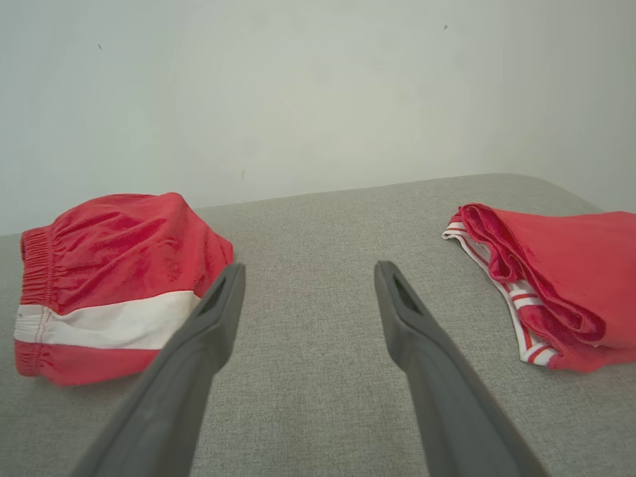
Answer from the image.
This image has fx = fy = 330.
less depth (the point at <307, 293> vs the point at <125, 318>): The point at <125, 318>.
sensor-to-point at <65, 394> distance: 210 millimeters.
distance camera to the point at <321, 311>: 248 millimeters.
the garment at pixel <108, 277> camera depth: 219 millimeters.
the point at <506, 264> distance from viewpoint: 242 millimeters.
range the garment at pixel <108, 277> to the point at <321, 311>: 153 millimeters.
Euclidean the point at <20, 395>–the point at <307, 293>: 218 millimeters.
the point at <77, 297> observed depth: 211 millimeters.
